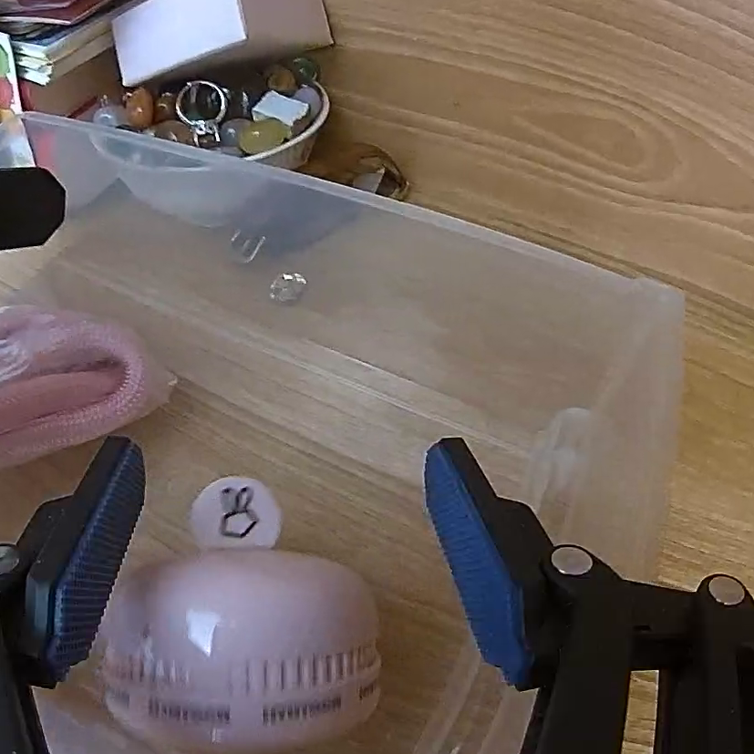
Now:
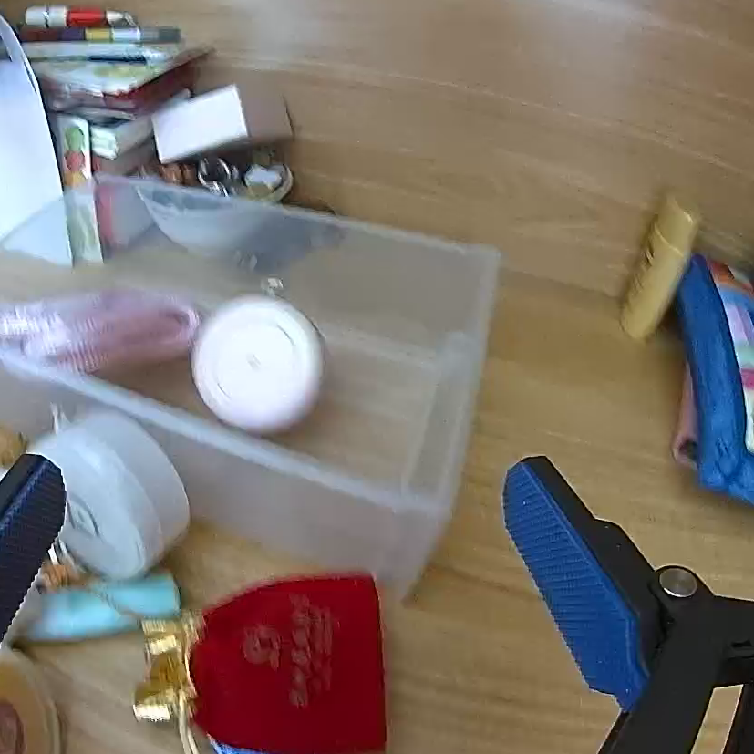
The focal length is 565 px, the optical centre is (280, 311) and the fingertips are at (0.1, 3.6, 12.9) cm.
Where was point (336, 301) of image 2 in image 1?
[383, 324]
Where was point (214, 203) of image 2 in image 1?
[194, 161]
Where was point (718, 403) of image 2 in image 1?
out of view
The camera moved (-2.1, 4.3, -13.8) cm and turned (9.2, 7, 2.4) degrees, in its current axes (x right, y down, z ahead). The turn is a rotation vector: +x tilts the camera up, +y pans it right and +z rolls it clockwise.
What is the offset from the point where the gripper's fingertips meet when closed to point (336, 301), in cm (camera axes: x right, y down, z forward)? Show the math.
In image 1: (383, 324)
Lens distortion: small
Without the rotation = (383, 324) rotated by (-9.2, -7, -2.4) degrees = (316, 412)
Shift in y = 412 − 301 = 111 px
Pixels from centre = 412 − 311 = 101 px
Depth = (focal length × move down − pixels from centre × move ahead) ÷ shift = (565 × 4.3 − 101 × (-13.8)) ÷ 111 = (2429.5 − (-1393.8)) ÷ 111 = 3823.3 ÷ 111 = 34.4 cm
Right of the camera = (x − centre x) × depth ÷ focal length = (336 − 280) × 34.4 ÷ 565 = 3.4 cm
Down from the camera = (y − centre y) × depth ÷ focal length = (301 − 311) × 34.4 ÷ 565 = -0.6 cm
Offset = (right, down, depth) − fingertips = (3.4, -0.6, 34.4) − (0.1, 3.6, 12.9) = (3.3, -4.2, 21.5) cm
Would the fingertips close on that exact spot? no
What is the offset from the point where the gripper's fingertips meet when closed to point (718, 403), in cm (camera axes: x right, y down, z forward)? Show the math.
In image 1: out of view, so can't triangulate
Depth by eye ≈ 21.8 cm
Right of the camera ≈ 22.0 cm
Down from the camera ≈ 4.6 cm
Offset = (right, down, depth) − fingertips = (22.0, 4.6, 21.8) − (0.1, 3.6, 12.9) = (21.9, 1.0, 8.9) cm
Would the fingertips close on that exact spot? no
